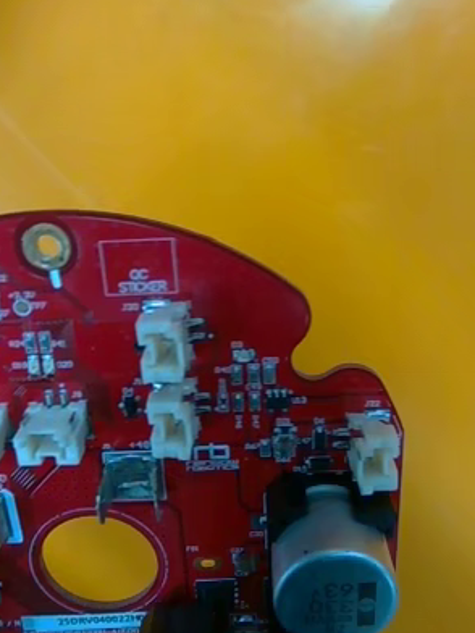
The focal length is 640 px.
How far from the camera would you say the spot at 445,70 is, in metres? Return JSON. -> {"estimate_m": 0.147}
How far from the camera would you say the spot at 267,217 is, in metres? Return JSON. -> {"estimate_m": 0.162}
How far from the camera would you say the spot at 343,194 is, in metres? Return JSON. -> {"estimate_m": 0.158}
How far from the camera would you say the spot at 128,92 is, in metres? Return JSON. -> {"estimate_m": 0.155}
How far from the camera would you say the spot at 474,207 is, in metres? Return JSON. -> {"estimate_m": 0.156}
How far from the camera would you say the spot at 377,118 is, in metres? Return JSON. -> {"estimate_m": 0.151}
